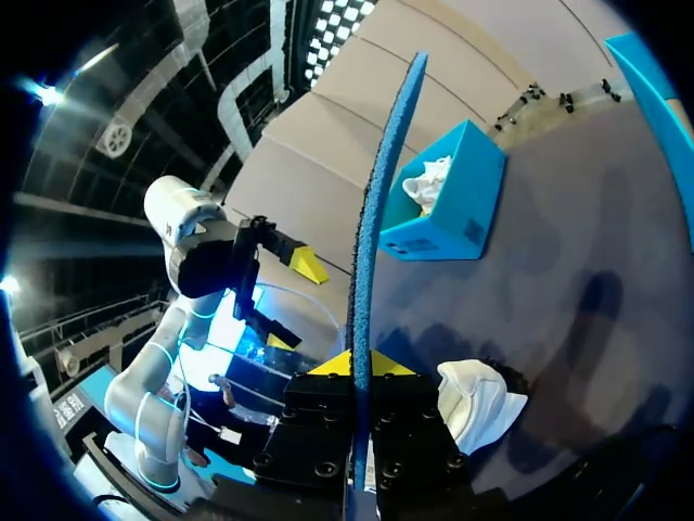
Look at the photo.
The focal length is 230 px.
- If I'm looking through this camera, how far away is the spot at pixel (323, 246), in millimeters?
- I'd estimate 1894 mm.
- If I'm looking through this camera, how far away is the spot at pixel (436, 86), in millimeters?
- I'd estimate 1675 mm.
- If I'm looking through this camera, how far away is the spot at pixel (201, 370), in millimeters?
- I'd estimate 1340 mm.
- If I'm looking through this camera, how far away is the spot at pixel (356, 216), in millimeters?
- I'd estimate 1858 mm.
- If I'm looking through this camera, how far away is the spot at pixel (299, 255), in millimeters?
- I'd estimate 206 mm.
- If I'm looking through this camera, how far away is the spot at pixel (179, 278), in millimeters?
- I'd estimate 171 mm.
